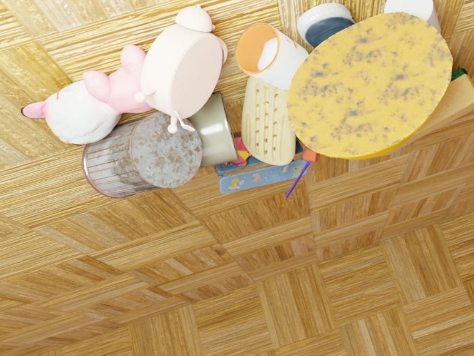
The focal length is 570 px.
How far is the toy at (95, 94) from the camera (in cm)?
87.6
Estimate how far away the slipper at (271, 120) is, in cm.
110.7
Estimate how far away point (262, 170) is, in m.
1.290
